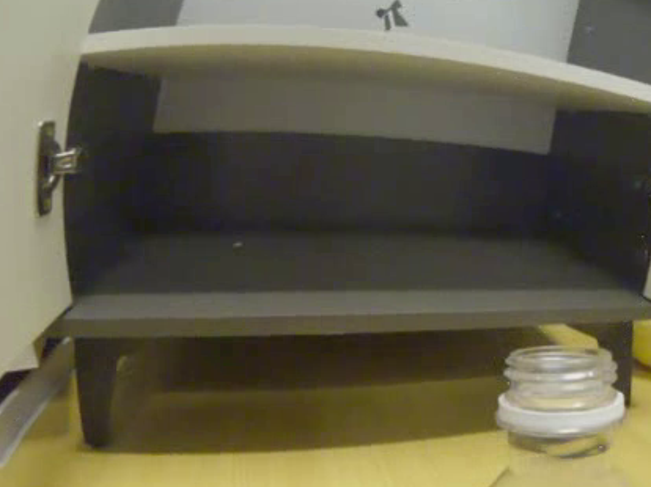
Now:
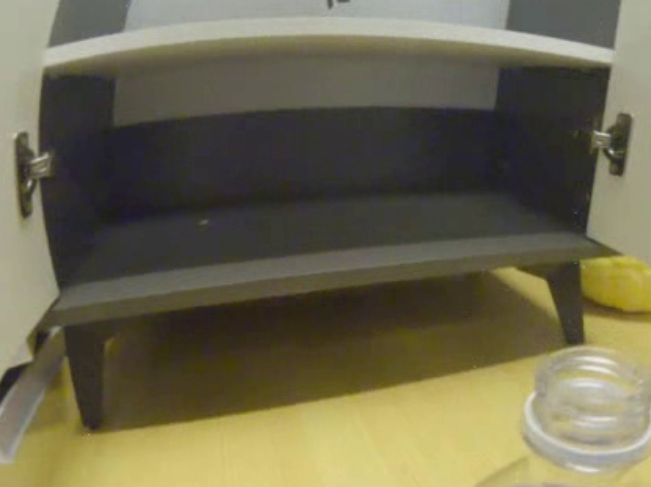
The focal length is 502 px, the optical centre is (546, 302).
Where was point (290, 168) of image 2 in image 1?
[333, 197]
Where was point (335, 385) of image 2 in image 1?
[362, 433]
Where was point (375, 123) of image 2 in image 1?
[426, 157]
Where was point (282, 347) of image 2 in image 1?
[307, 386]
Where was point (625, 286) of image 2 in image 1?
out of view
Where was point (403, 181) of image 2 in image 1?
[450, 220]
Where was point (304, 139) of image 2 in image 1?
[351, 167]
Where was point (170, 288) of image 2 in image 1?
[192, 312]
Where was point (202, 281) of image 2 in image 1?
[227, 309]
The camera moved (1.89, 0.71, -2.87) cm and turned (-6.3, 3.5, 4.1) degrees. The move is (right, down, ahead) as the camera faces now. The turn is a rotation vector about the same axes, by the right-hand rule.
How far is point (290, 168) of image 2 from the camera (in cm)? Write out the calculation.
Same point in image 1: (333, 197)
Lens distortion: too large to triangulate
Depth by eye ≈ 55.0 cm
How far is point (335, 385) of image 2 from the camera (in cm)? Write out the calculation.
Same point in image 1: (362, 433)
Lens distortion: too large to triangulate
Depth by eye ≈ 38.4 cm
